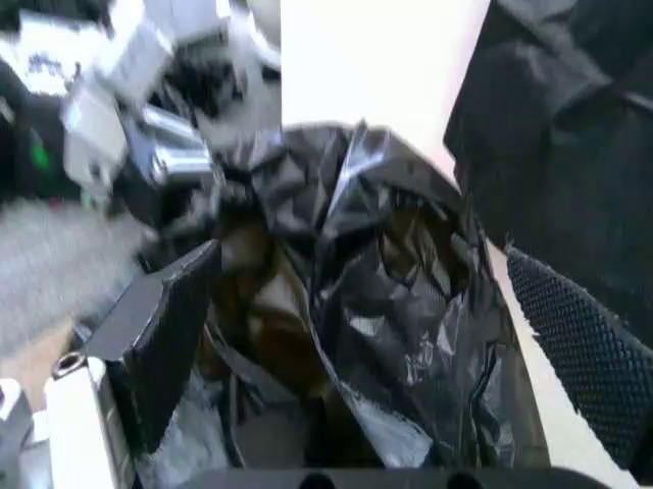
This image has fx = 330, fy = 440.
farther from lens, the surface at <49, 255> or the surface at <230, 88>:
The surface at <230, 88>
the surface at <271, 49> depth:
111 cm
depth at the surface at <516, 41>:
31 cm
